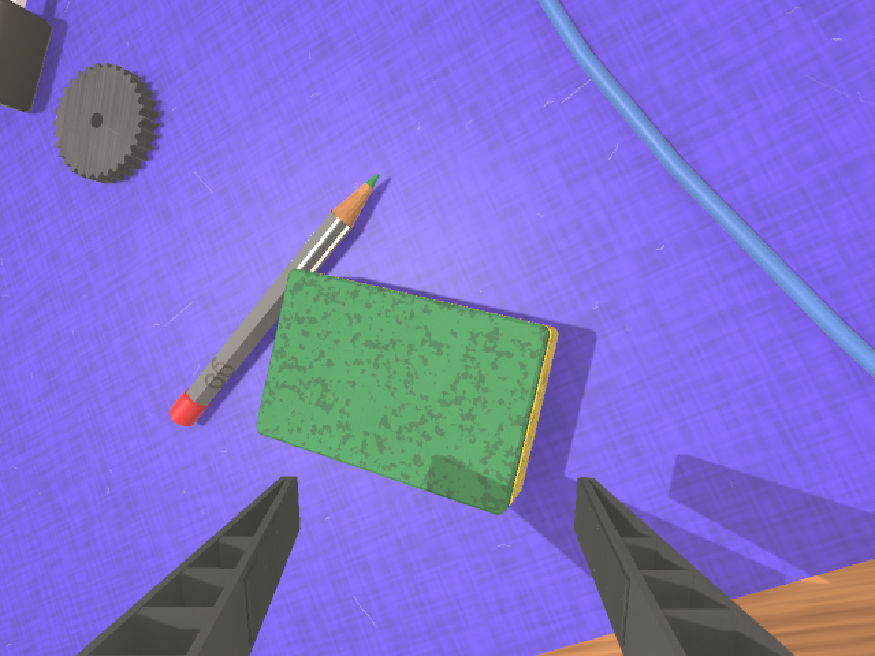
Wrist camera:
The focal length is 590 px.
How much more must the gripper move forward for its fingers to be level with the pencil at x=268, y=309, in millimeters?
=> That'd be 87 mm.
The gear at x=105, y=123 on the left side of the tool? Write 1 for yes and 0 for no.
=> 1
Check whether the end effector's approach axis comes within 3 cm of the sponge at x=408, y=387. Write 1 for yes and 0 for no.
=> 1
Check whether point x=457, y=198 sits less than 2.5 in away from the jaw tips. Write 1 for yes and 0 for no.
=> 0
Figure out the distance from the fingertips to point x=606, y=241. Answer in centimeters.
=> The fingertips are 10.2 cm from point x=606, y=241.
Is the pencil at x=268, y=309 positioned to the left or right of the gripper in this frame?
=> It's left for the pencil at x=268, y=309.
